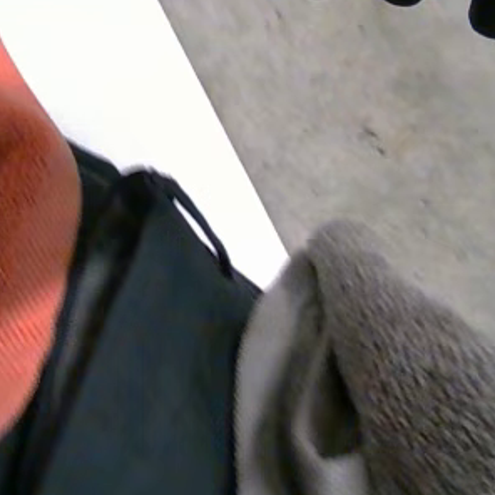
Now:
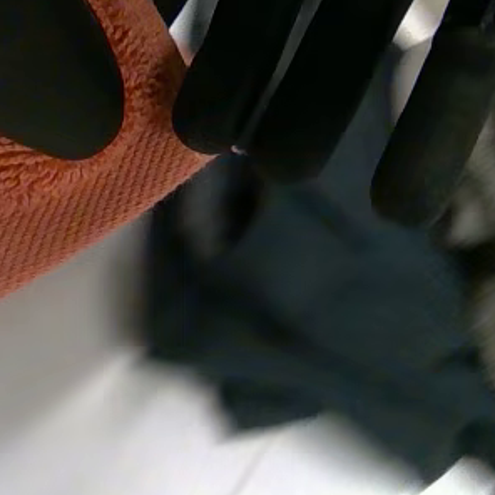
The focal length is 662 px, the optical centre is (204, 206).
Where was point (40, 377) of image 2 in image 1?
out of view
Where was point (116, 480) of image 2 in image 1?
out of view
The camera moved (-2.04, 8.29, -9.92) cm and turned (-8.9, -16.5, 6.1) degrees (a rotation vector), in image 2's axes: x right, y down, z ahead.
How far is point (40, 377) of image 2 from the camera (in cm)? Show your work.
In image 1: out of view, so can't triangulate
Estimated depth ≈ 18.9 cm
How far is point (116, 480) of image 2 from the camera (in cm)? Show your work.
In image 1: out of view, so can't triangulate
Estimated depth ≈ 19.8 cm
